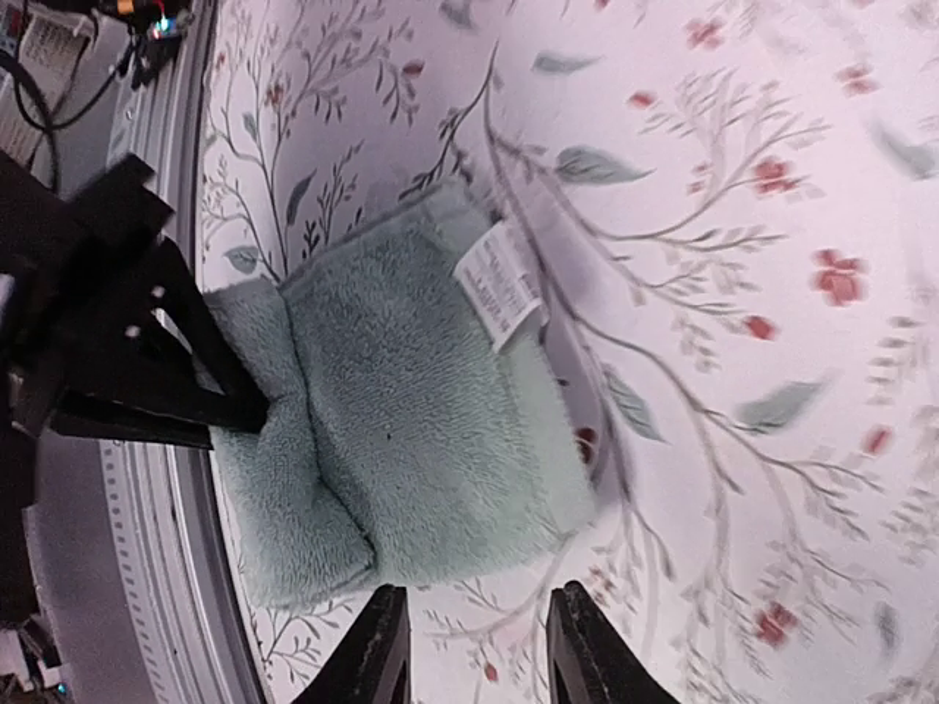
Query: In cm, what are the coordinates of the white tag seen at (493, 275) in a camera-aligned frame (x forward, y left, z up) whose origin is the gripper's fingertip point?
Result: (5.6, -0.5, 7.4)
